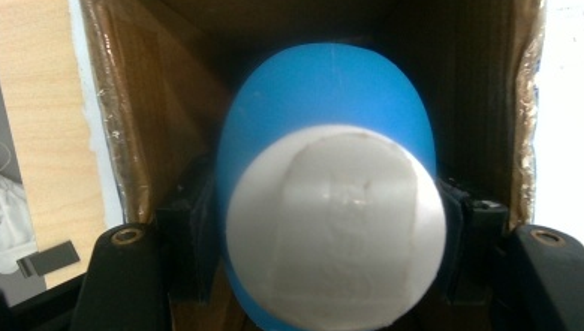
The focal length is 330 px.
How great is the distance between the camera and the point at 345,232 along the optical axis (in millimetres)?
64

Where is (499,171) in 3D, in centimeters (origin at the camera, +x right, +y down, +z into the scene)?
(4.5, 0.1, 7.2)

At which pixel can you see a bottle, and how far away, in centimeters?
(331,231), 6.4 centimeters

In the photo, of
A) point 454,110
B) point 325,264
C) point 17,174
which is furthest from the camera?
point 17,174

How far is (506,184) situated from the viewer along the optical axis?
0.07m

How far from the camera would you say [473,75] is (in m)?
0.09

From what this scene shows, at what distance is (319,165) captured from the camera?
6.5 centimetres

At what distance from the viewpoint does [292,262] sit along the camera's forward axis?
0.07 metres

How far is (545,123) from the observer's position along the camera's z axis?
22.7cm

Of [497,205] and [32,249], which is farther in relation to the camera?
[32,249]

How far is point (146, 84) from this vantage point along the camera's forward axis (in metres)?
0.09

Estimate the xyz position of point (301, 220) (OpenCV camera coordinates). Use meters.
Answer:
(0.002, 0.011, 0.064)

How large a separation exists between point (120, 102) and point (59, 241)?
281 millimetres

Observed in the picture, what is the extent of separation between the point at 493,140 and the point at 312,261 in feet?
0.20

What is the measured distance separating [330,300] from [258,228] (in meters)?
0.02

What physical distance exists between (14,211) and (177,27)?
1.19 metres

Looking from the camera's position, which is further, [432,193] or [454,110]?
[454,110]

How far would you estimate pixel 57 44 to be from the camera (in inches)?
10.12
